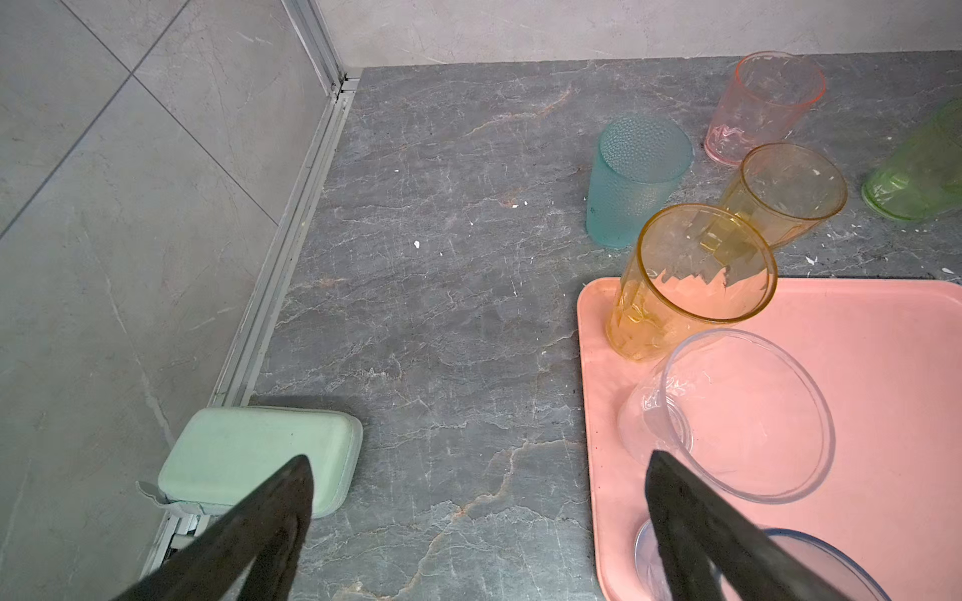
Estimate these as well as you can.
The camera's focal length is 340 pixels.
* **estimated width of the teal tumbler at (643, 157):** 7.1 centimeters.
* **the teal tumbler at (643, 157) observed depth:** 29.8 centimeters.
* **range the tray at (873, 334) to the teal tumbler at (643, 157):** 27.7 centimeters.
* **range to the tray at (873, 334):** 32.0 centimeters.
